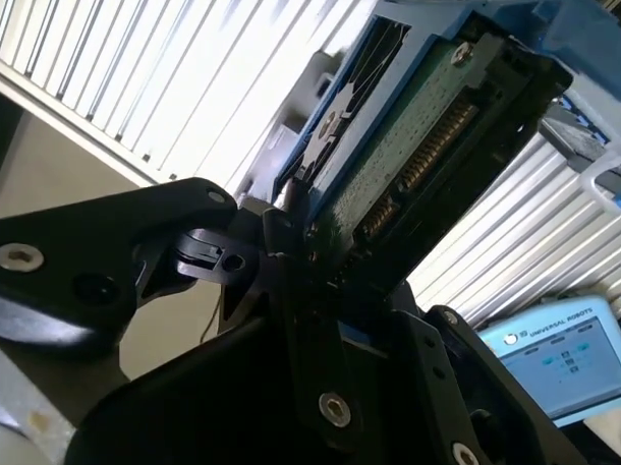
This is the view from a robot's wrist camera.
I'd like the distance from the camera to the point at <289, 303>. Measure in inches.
3.4 inches
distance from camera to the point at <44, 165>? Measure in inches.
58.0 inches
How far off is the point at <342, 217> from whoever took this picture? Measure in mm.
117 millimetres
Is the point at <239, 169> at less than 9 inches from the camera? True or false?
false
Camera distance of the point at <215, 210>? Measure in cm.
10.7 centimetres
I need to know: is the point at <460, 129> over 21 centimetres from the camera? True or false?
false
